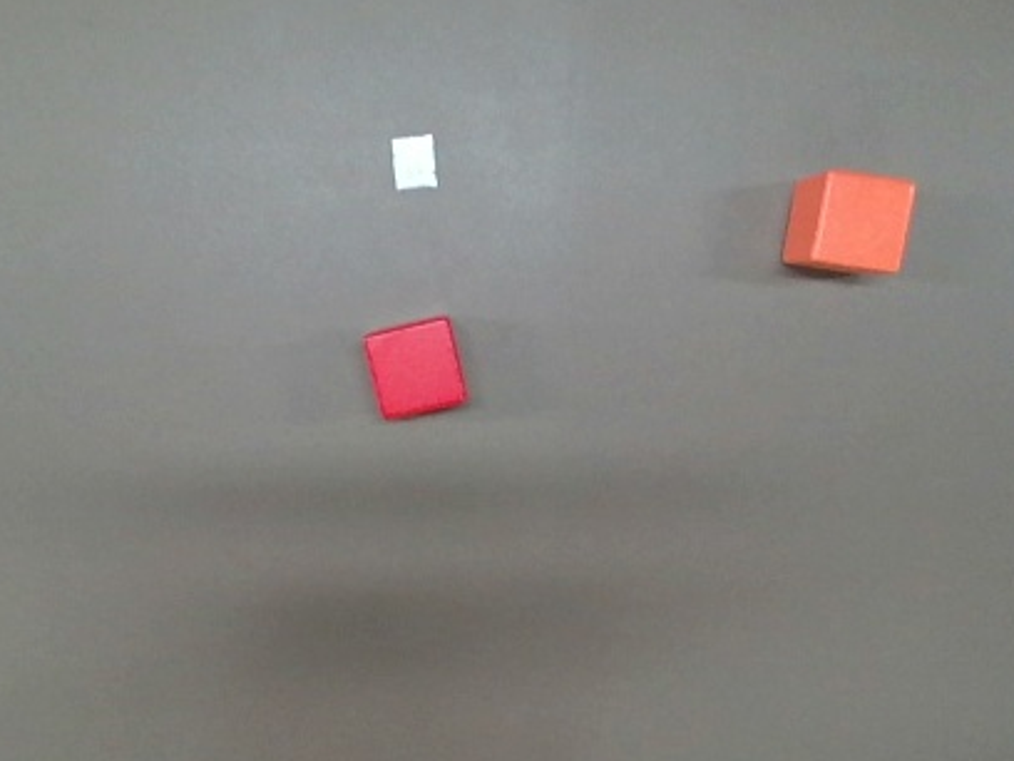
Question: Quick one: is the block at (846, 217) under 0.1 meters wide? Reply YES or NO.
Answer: YES

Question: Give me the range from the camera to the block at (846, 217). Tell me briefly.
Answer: The block at (846, 217) is at a depth of 0.512 meters.

